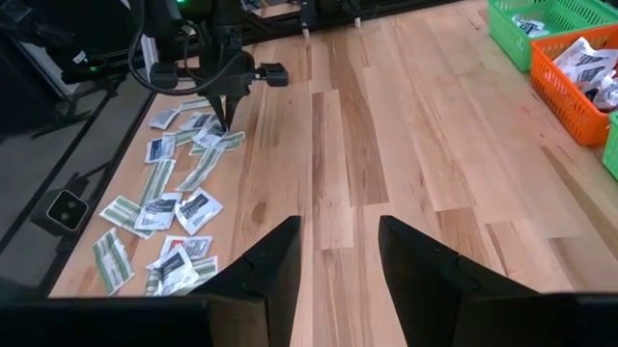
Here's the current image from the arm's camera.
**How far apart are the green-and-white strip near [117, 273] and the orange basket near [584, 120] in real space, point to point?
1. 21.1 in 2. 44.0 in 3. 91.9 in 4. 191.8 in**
1

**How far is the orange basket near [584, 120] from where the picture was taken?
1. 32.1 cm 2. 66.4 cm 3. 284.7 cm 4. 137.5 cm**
1

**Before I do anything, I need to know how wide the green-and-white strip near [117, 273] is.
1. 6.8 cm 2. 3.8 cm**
2

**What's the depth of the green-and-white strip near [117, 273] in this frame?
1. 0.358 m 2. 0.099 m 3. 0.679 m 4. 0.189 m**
1

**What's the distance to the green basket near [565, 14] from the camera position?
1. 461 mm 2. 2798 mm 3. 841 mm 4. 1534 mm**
1

